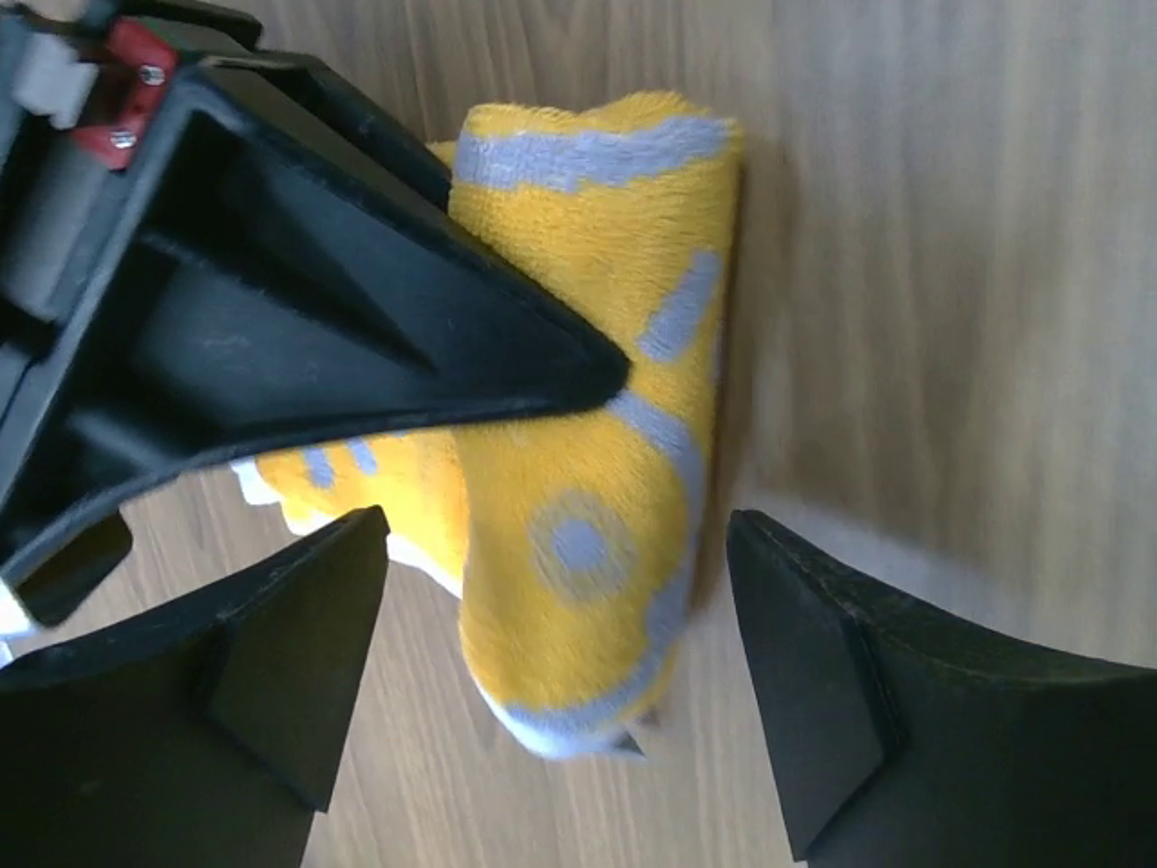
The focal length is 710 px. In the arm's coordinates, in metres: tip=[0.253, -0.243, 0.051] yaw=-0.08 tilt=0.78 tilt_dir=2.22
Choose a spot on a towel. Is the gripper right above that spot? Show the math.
Towel: pixel (555, 523)
Spot straight below the gripper: (555, 521)
Gap right in the picture ≈ 0.004 m
Gap up in the picture ≈ 0.002 m
Picture right, in the arm's axes = (cos(yaw), sin(yaw)) = (cos(-0.08), sin(-0.08)) = (0.997, -0.080)
Picture up, in the arm's axes = (-sin(yaw), cos(yaw)) = (0.080, 0.997)
Move = gap right × picture right + gap up × picture up = 0.004 × (0.997, -0.080) + 0.002 × (0.080, 0.997) = (0.004, 0.002) m
Goal = tip + move = (0.253, -0.243) + (0.004, 0.002) = (0.257, -0.241) m
Length of the move = √(0.004² + 0.002²) = 0.004 m
Lined up (within 0.02 m)? 0.004 < 0.02, so yes
